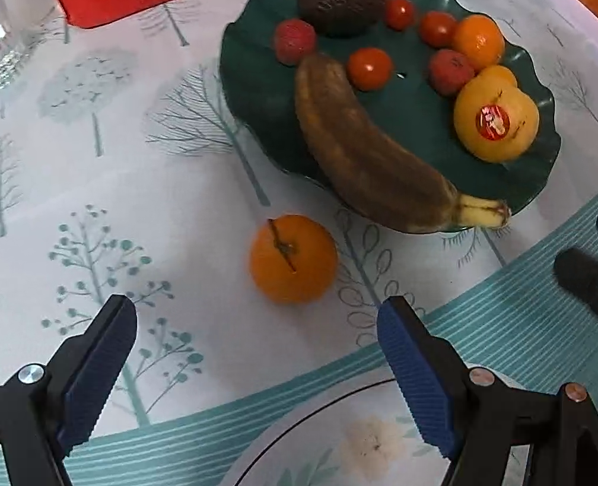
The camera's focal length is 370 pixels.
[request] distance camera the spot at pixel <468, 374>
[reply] Somewhere near 3.1 inches.
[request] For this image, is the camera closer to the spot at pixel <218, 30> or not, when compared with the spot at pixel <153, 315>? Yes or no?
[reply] No.
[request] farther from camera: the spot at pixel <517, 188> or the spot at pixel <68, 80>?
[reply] The more distant is the spot at pixel <68, 80>.
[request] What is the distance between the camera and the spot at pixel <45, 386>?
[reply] I'd estimate 2.5 inches.
